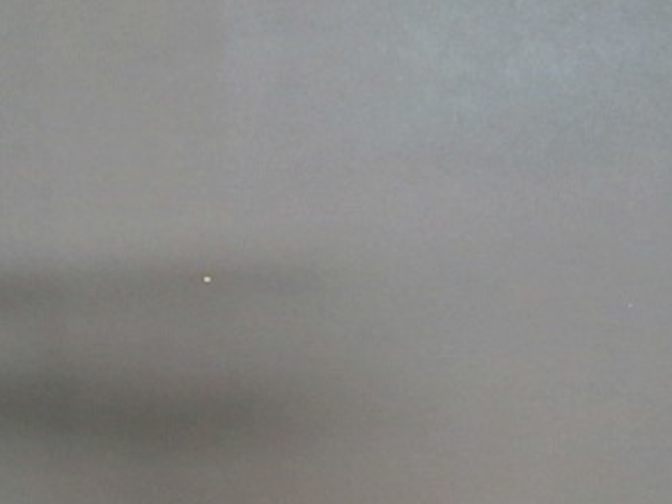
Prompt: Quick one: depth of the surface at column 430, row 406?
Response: 651 mm

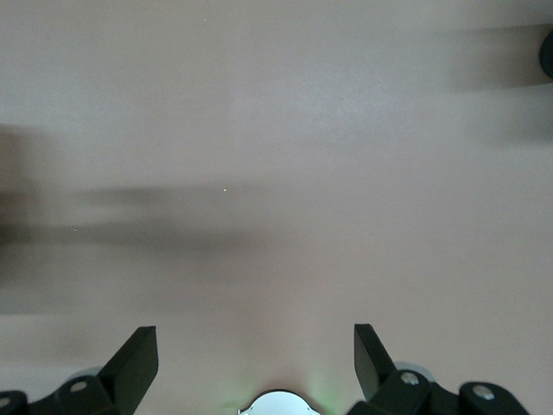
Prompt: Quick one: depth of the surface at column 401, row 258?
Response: 663 mm

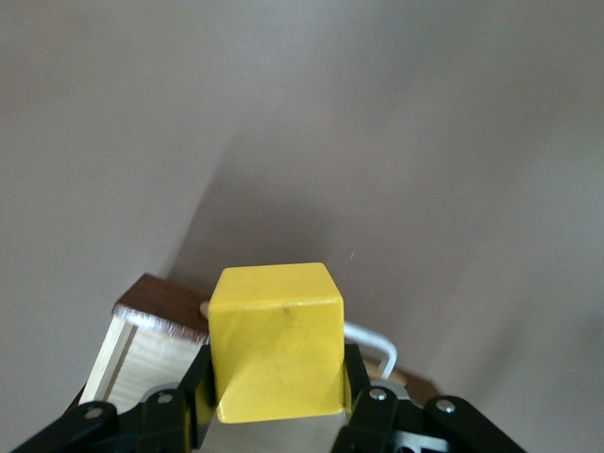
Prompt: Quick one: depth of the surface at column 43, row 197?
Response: 411 mm

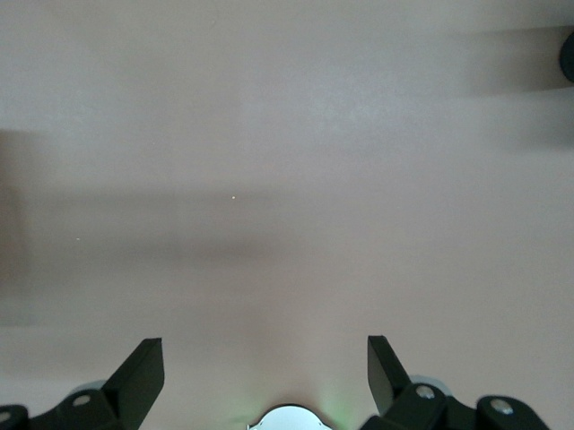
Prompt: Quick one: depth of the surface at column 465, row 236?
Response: 647 mm

